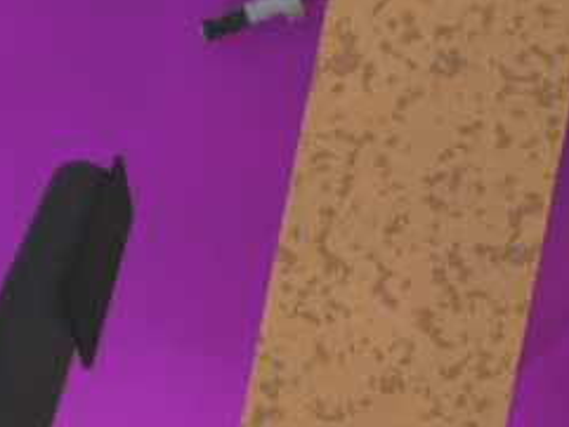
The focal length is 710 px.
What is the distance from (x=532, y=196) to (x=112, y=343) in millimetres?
155

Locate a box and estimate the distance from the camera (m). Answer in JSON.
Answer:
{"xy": [421, 194], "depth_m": 0.165}

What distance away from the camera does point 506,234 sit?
163 millimetres

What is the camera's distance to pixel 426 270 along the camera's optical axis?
0.166m

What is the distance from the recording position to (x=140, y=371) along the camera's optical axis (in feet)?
0.830

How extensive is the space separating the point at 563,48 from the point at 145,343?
167 millimetres

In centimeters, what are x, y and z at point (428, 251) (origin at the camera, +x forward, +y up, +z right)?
(16.6, -0.9, 3.3)

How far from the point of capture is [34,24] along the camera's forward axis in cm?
24.8

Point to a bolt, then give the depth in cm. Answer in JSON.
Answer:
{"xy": [258, 10], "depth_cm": 22.5}

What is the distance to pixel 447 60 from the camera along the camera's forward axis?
16.1 centimetres

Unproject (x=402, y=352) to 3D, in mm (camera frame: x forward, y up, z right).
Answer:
(169, -32, 27)

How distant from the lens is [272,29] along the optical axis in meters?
0.236

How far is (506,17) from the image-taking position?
0.520ft

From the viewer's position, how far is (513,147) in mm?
161
